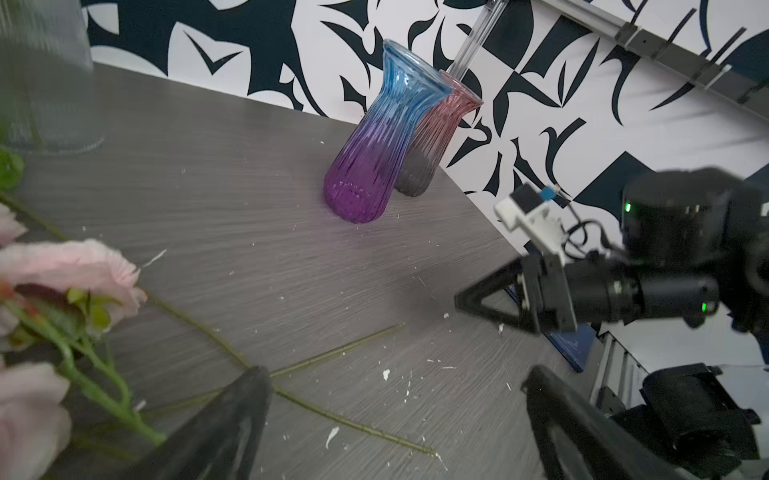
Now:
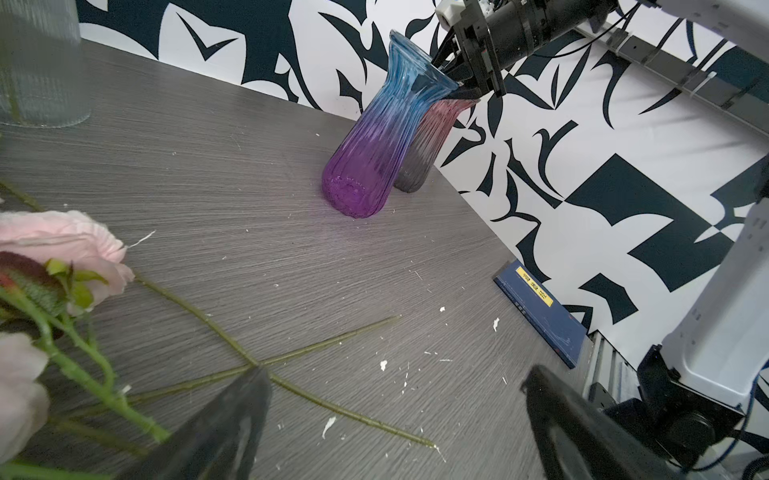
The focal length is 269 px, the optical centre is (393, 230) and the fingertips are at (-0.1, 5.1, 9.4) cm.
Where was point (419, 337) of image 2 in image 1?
[422, 345]
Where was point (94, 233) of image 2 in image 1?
[109, 260]
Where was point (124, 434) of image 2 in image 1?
[139, 448]
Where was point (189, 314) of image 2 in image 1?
[199, 331]
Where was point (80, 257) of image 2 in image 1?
[96, 284]
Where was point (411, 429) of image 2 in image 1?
[413, 438]
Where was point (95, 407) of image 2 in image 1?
[112, 423]
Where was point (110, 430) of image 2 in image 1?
[126, 444]
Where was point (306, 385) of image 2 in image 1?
[310, 396]
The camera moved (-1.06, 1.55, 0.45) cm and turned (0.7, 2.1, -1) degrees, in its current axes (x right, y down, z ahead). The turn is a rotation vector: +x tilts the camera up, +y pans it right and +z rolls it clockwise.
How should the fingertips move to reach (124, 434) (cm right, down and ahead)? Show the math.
Same point in image 1: (139, 448)
Lens distortion: small, but non-square pixels can throw off triangulation
Estimated depth ≈ 15.5 cm
Right of the camera ≈ -15.6 cm
Down from the camera ≈ 11.0 cm
Offset = (right, down, depth) - fingertips = (-15.6, 11.0, 15.5) - (-0.1, 5.1, 9.4) = (-15.5, 5.9, 6.1) cm
If I closed now, would that point be between the fingertips? no
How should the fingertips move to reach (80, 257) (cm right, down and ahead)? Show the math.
Same point in image 1: (96, 284)
Lens distortion: small, but non-square pixels can throw off triangulation
Estimated depth ≈ 15.4 cm
Right of the camera = (x - centre x) * depth / focal length = (80 - 393) * 15.4 / 269 = -17.9 cm
Down from the camera = (y - centre y) * depth / focal length = (257 - 230) * 15.4 / 269 = 1.5 cm
Offset = (right, down, depth) - fingertips = (-17.9, 1.5, 15.4) - (-0.1, 5.1, 9.4) = (-17.8, -3.6, 6.0) cm
If I closed now, would that point be between the fingertips? no
